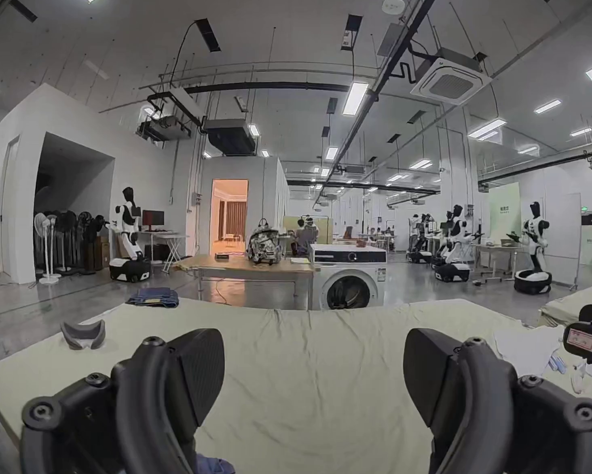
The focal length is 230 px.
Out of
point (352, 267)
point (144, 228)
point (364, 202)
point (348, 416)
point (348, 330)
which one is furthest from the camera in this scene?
point (364, 202)

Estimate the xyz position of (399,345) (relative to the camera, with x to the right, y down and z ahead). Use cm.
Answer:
(39.2, 42.3, 76.9)

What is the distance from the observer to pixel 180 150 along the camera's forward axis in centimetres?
593.8

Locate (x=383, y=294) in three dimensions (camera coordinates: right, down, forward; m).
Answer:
(0.704, 0.476, 1.756)

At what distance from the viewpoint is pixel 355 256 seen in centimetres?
173.7

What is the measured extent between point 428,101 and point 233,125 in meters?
6.215

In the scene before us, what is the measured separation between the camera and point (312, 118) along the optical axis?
8.062 m

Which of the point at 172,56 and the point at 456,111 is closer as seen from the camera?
the point at 172,56

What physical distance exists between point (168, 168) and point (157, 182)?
0.651 m

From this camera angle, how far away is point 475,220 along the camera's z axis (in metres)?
5.664

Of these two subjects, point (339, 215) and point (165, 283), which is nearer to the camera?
point (165, 283)

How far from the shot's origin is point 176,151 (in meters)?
5.934

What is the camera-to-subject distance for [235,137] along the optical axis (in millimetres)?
5541

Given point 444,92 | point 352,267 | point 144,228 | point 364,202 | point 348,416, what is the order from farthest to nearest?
point 364,202, point 144,228, point 444,92, point 352,267, point 348,416

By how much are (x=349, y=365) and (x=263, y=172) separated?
6558 millimetres

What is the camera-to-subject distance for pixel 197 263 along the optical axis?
5.222 ft

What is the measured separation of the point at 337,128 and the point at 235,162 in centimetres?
464.4

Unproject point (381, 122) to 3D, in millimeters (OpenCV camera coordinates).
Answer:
(3308, -4511, 7892)

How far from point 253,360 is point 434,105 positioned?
28.430 ft

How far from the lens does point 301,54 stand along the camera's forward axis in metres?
4.561

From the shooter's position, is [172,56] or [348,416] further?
[172,56]

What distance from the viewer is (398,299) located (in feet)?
10.516

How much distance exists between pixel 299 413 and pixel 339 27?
5921 millimetres
